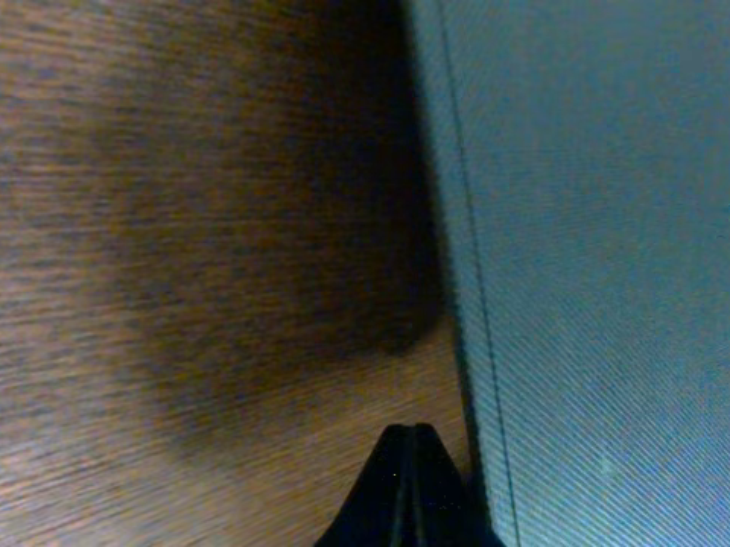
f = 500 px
I want to know how far point <0, 79> is from the camera. Answer in a sentence.
Answer:
Its depth is about 6.5 cm.
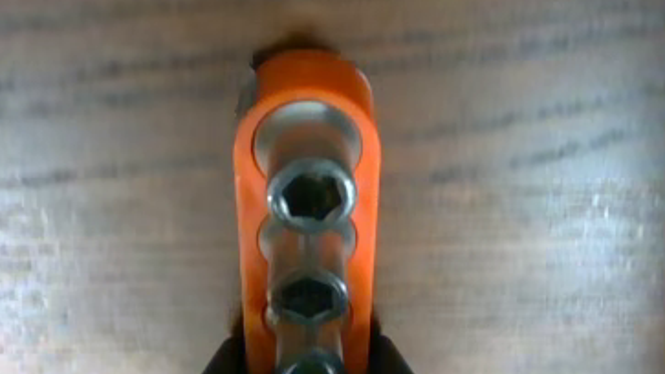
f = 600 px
I want to know how far point <488, 44> is from the camera. Answer in a sentence.
Answer:
Its depth is about 7.0 cm.
